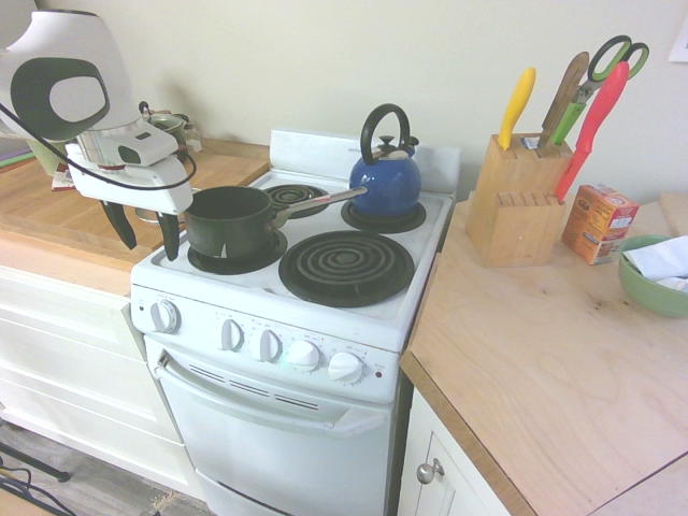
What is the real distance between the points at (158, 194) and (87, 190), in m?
0.144
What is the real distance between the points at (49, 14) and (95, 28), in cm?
4.4
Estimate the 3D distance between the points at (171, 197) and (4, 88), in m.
0.207
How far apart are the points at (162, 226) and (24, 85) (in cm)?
25.2
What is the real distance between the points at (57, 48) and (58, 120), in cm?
8.0
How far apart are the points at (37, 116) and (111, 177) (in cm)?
17.5
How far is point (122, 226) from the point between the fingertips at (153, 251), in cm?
6.1
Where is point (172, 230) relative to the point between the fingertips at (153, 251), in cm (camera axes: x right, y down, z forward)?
5.1, -3.1, -4.6
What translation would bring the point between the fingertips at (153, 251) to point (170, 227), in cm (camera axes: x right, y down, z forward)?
5.1, -3.6, -5.3
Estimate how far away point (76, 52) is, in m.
0.472
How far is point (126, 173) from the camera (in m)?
0.591
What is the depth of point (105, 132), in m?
0.538
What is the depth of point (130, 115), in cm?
55.4
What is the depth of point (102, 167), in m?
0.578
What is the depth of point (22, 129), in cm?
44.9
